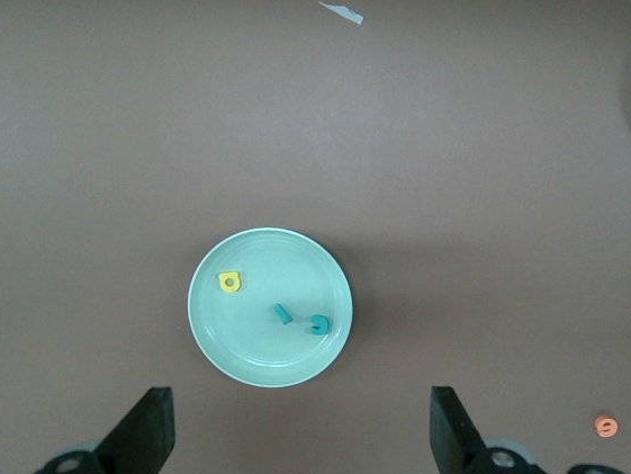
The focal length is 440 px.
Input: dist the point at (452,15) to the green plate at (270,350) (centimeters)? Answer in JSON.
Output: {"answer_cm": 45.5}
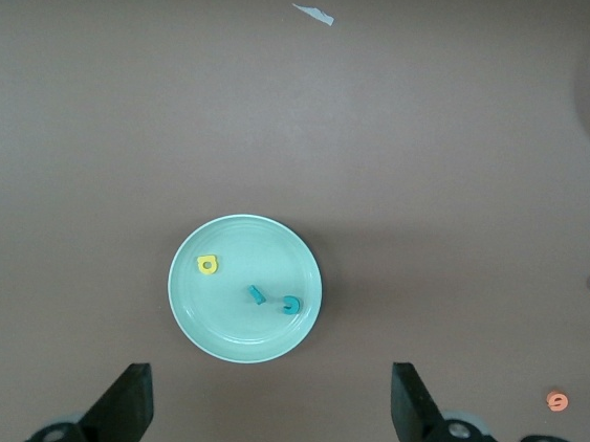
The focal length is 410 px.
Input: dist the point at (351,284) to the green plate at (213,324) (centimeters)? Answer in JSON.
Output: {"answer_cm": 19.3}
